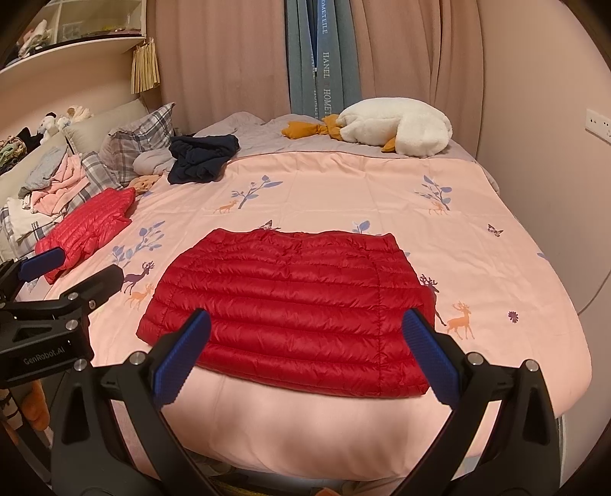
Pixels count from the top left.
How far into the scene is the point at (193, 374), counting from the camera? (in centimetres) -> 27.3
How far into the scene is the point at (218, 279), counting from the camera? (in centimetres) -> 31.4
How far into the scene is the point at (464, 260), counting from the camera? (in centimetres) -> 41.3
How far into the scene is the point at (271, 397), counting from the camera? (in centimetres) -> 25.1
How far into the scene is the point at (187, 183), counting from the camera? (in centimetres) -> 84.4
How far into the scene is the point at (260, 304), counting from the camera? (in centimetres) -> 27.9
